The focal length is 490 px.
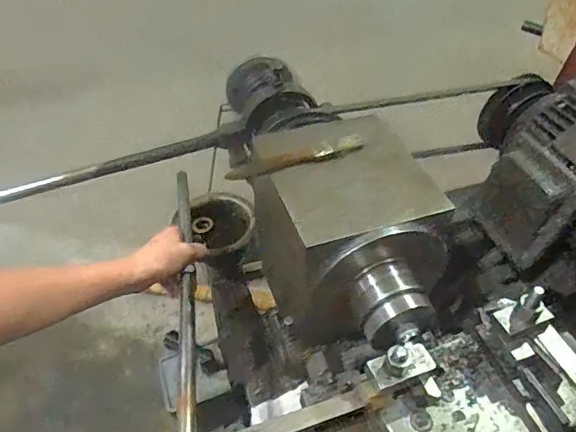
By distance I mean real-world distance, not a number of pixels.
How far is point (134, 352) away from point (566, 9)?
1.39 metres

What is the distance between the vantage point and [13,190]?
63.0 cm

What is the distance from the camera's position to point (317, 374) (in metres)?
0.52

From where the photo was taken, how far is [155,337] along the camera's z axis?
153.0 centimetres

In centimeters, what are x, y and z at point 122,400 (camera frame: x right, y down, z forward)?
(-45.9, 51.3, 140.2)

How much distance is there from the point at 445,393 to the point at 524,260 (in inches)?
10.42

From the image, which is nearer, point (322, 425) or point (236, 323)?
point (322, 425)

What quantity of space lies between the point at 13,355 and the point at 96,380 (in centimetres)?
24.4

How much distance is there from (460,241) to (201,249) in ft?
1.24

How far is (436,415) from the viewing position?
0.42m

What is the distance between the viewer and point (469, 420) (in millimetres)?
422

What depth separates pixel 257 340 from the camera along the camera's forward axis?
2.311 feet

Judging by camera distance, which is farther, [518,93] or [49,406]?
[49,406]

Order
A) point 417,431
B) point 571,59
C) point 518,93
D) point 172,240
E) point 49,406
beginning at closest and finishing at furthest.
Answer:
point 417,431, point 172,240, point 518,93, point 571,59, point 49,406

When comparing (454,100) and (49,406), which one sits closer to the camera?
(454,100)

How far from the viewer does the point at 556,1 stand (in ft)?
2.87

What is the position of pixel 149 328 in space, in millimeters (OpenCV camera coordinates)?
(-428, 349, 1553)

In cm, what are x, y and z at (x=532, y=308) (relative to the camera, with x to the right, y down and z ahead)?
(21.4, 8.1, 42.5)

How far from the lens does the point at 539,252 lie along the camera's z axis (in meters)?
0.60

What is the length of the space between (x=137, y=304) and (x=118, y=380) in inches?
9.28

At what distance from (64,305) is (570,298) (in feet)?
1.96

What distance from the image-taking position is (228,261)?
2.547 feet

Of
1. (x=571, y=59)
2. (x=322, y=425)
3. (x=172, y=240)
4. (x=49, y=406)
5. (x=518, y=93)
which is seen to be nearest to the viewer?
(x=322, y=425)
